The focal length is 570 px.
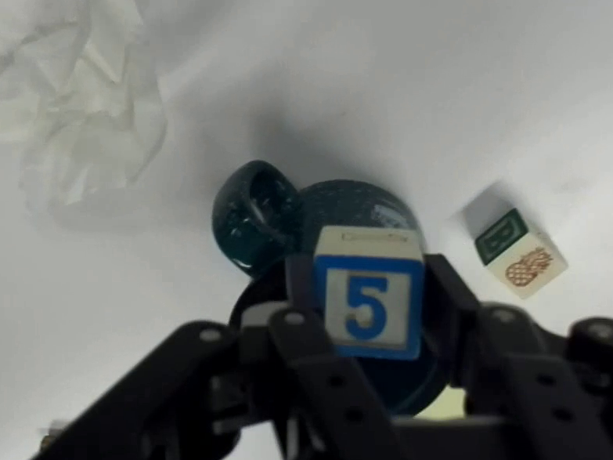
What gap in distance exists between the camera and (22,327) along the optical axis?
393 millimetres

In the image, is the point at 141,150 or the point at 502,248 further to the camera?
the point at 502,248

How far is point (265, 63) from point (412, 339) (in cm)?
18.8

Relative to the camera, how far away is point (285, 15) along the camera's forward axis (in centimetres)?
28.5

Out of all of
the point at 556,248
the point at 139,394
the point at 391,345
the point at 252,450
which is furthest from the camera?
the point at 252,450

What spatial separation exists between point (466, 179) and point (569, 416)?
239 mm

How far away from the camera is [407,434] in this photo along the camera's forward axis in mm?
95

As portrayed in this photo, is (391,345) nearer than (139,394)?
No

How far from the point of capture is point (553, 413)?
0.093 m

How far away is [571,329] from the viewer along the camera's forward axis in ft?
0.419

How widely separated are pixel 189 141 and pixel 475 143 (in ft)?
0.510

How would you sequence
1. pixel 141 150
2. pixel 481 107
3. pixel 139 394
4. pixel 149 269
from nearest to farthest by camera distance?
pixel 139 394, pixel 141 150, pixel 481 107, pixel 149 269

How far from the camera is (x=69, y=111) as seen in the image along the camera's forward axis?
312mm

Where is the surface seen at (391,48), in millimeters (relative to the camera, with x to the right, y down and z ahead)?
(42, -91, 290)

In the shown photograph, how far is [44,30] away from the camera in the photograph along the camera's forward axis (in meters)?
0.274

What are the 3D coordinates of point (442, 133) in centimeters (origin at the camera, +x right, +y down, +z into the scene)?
(7.2, -5.1, 30.9)

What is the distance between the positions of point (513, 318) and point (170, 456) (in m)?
0.078

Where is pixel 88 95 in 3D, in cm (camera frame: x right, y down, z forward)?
(-11.8, -7.3, 30.2)

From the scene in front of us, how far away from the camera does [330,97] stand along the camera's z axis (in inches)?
11.95

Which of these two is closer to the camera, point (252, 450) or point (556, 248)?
point (556, 248)

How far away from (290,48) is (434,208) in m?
0.120

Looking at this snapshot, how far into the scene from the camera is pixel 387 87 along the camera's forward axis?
0.299m

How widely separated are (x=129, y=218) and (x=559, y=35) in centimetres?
25.3
